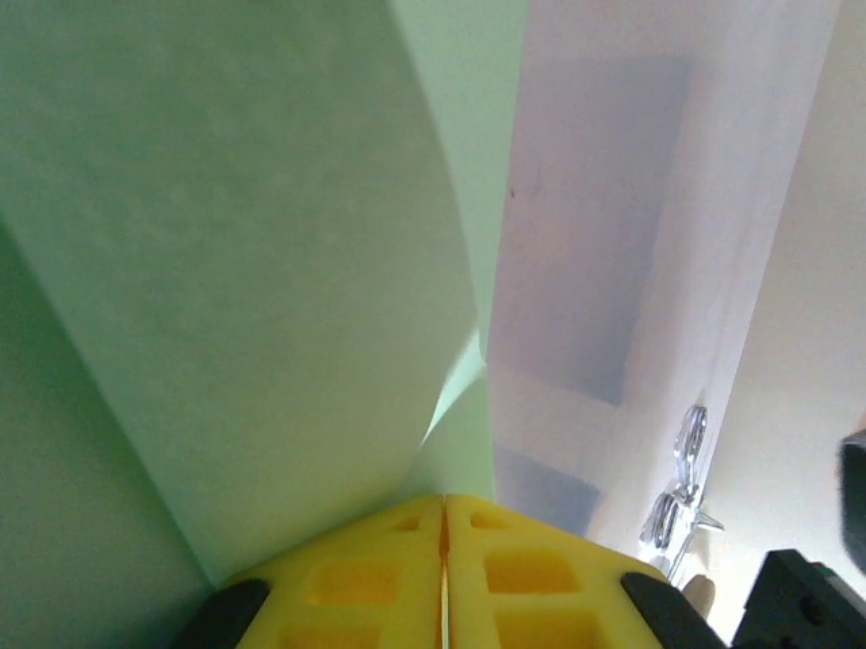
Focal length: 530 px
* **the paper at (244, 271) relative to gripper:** left: 2.1 centimetres, then up: 5.3 centimetres, then back: 1.6 centimetres
